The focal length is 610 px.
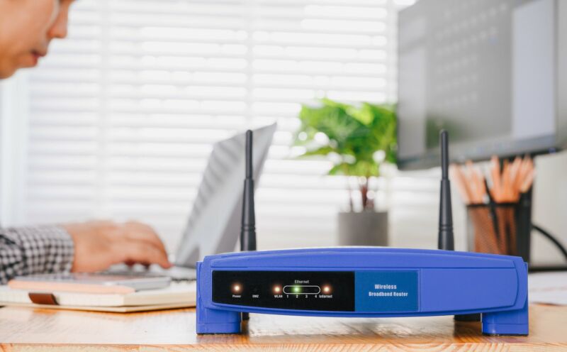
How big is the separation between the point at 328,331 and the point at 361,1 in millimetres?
1519

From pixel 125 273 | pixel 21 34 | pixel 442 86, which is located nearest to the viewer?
pixel 125 273

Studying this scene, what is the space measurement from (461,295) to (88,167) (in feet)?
4.75

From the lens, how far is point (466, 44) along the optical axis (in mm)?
1251

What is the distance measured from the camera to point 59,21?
3.85 ft

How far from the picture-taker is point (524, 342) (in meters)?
0.47

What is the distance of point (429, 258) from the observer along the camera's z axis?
49 centimetres

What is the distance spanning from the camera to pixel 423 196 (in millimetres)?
1818

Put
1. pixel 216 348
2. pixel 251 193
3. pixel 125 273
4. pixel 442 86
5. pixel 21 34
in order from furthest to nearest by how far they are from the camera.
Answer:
1. pixel 442 86
2. pixel 21 34
3. pixel 125 273
4. pixel 251 193
5. pixel 216 348

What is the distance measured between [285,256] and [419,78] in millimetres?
1027

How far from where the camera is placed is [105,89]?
1.76 meters

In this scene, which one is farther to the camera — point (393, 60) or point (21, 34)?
point (393, 60)

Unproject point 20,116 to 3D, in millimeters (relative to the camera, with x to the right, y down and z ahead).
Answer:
(-759, -171, 1751)

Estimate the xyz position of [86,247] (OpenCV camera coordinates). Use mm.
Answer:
(-324, 117, 1002)

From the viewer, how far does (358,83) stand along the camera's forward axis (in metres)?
1.83

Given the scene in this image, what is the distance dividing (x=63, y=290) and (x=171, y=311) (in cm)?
12

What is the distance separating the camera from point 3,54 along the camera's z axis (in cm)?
115

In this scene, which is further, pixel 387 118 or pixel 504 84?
pixel 387 118

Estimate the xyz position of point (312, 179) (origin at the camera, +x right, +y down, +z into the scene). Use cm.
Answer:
(8, 1, 179)

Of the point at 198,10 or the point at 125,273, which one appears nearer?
the point at 125,273

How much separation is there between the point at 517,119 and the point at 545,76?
9 centimetres

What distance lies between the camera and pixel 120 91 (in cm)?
176

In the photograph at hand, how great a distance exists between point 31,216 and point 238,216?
107cm
